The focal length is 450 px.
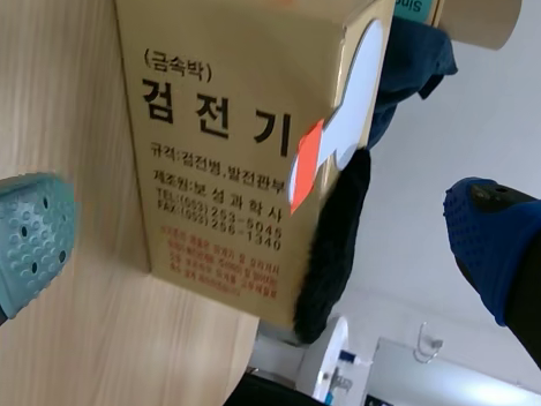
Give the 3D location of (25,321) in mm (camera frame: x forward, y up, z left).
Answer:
(211, -53, 109)

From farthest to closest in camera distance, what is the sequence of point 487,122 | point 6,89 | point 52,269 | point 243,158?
point 487,122 → point 243,158 → point 6,89 → point 52,269

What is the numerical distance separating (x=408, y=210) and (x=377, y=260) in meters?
0.477

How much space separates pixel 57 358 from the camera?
0.238m

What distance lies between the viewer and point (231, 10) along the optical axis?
0.559 feet

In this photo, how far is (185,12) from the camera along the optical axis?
0.179 metres

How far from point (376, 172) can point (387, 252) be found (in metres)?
0.564

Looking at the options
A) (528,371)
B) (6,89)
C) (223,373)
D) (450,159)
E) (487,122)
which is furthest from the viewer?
(528,371)

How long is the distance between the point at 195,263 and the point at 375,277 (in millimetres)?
2161

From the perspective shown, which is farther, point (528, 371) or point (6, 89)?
point (528, 371)

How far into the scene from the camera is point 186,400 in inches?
16.56

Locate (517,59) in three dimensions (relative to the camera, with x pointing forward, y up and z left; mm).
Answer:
(1058, 357, -613)

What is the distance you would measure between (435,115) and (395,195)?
458 mm

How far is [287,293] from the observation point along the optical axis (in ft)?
0.801

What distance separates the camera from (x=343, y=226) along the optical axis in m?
0.221

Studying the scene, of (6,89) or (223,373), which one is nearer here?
(6,89)

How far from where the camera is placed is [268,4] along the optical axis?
16.9 centimetres

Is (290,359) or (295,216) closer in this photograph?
(295,216)

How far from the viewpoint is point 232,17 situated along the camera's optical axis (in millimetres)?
171

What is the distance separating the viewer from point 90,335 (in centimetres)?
25.7

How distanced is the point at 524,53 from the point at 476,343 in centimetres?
176.7

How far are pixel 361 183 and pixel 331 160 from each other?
0.045 meters

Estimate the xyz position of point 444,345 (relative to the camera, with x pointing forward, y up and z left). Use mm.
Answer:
(2367, -757, -926)
